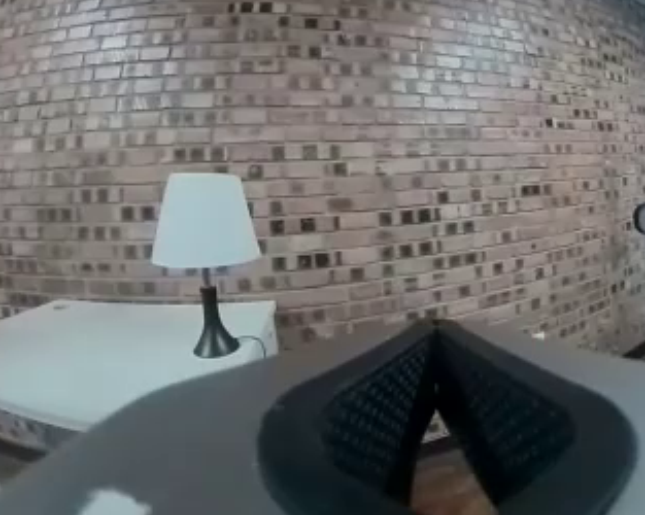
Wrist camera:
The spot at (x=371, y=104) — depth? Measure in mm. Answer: 1004 mm
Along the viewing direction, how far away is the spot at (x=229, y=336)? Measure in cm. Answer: 72.1 cm
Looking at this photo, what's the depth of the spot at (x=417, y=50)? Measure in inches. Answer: 38.3 in
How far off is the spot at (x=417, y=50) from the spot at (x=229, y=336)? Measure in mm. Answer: 1120 mm
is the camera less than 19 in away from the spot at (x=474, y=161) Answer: No
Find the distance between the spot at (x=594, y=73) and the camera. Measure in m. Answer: 0.983 m
